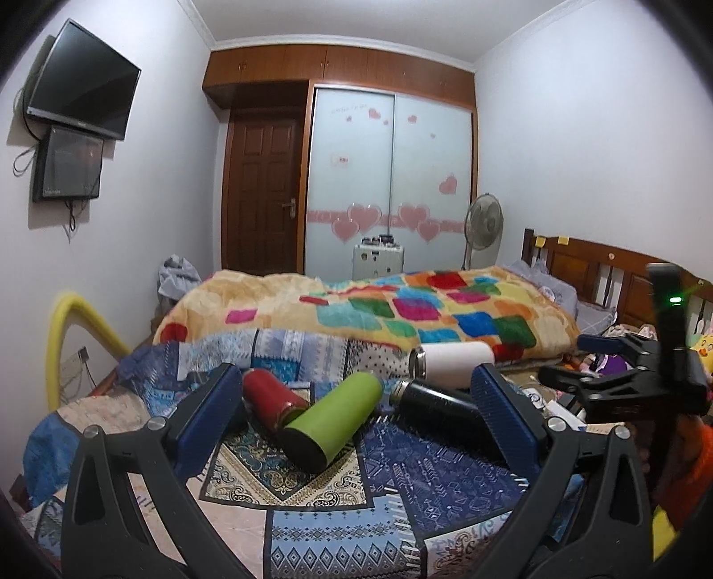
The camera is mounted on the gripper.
(1) Depth reading at the blue patterned cloth at 445,472? Roughly is fine. (Use "skip" if it's out of view.)
Solution: Around 26 cm.
(2) Can you tell how far the surface at 413,71 is from the camera? Roughly is fine.
Solution: 192 cm.
(3) Do you have the black cup in sight?
Solution: yes
